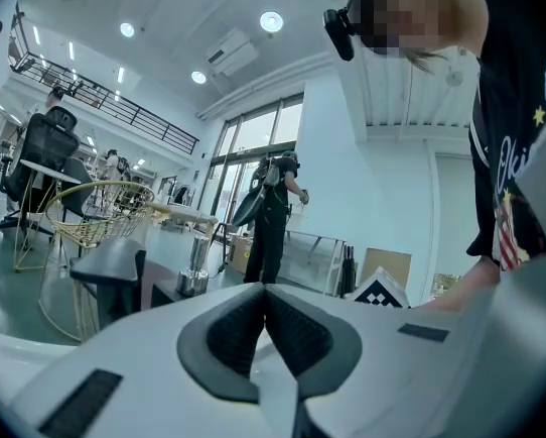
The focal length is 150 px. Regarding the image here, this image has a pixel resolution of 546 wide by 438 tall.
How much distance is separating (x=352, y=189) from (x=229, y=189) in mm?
3245

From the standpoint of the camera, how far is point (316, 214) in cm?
240.2

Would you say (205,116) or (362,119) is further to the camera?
(205,116)

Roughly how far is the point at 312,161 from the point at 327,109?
126.7cm

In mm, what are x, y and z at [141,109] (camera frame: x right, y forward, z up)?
(-4450, 3289, 3642)

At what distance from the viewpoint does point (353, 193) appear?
7.083 ft

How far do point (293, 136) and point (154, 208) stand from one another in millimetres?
3516

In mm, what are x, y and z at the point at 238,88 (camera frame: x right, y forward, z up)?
(-1076, 3783, 4189)

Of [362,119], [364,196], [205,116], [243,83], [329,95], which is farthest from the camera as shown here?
[205,116]

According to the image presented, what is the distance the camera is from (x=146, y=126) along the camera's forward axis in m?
3.622

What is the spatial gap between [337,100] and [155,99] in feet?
19.523

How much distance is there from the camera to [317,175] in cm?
250.8

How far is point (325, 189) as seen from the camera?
2391mm

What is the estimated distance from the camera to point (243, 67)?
130.42 inches

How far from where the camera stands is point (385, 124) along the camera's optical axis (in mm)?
1851

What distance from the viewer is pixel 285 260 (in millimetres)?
2360

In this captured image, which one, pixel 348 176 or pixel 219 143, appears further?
pixel 219 143

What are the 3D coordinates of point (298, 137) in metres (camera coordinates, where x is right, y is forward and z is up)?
(0.549, 2.858, 1.669)

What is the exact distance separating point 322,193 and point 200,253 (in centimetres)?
247.2

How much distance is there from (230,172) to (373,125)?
12.537 feet

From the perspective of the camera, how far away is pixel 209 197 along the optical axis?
15.468 ft

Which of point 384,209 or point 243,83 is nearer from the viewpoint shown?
point 384,209

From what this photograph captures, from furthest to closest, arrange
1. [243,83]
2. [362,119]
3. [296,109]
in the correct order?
[243,83], [296,109], [362,119]
